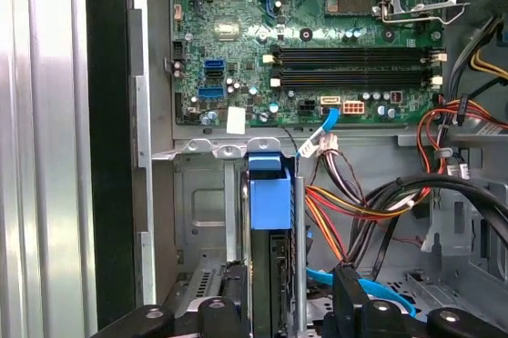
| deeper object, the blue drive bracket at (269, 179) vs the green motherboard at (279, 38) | the green motherboard |
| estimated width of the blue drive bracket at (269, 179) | 2.1 centimetres |
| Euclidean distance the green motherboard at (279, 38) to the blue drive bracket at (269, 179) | 17.5 centimetres |
